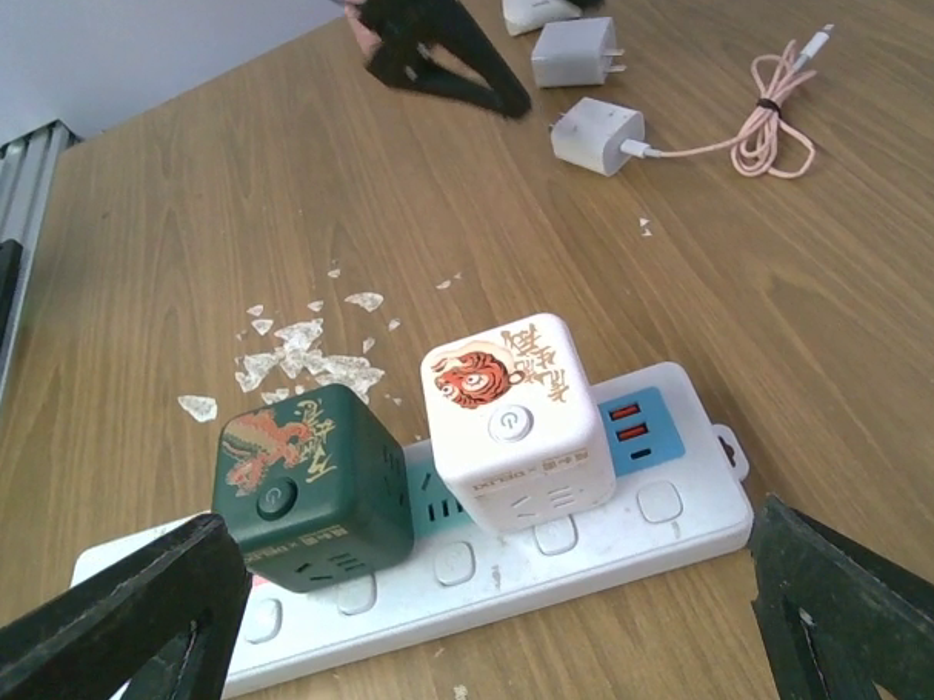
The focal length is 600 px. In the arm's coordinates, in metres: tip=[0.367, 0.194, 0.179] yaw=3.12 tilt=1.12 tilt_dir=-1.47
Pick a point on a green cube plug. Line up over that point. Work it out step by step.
Green cube plug: at (316, 483)
Where the gripper would land: (607, 686)
Gap right in the image ≈ -0.083 m
Gap up in the image ≈ 0.053 m
Image right, in the arm's axes = (cos(yaw), sin(yaw)) = (cos(3.12), sin(3.12)) = (-1.000, 0.022)
Image up, in the arm's axes = (-sin(yaw), cos(yaw)) = (-0.022, -1.000)
Move = gap right × image right + gap up × image up = -0.083 × (-1.000, 0.022) + 0.053 × (-0.022, -1.000) = (0.082, -0.055) m
Goal = tip + move = (0.367, 0.194) + (0.082, -0.055) = (0.449, 0.139) m
Length of the move = √(0.082² + (-0.055)²) = 0.099 m
Lined up to begin with (within 0.02 m)? 0.099 ≥ 0.02, so no
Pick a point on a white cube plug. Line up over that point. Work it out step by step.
White cube plug: at (520, 422)
Where the gripper would land: (607, 686)
Gap right in the image ≈ -0.010 m
Gap up in the image ≈ 0.066 m
Image right, in the arm's axes = (cos(yaw), sin(yaw)) = (cos(3.12), sin(3.12)) = (-1.000, 0.022)
Image up, in the arm's axes = (-sin(yaw), cos(yaw)) = (-0.022, -1.000)
Move = gap right × image right + gap up × image up = -0.010 × (-1.000, 0.022) + 0.066 × (-0.022, -1.000) = (0.009, -0.066) m
Goal = tip + move = (0.367, 0.194) + (0.009, -0.066) = (0.376, 0.128) m
Length of the move = √(0.009² + (-0.066)²) = 0.067 m
Lined up to begin with (within 0.02 m)? 0.067 ≥ 0.02, so no
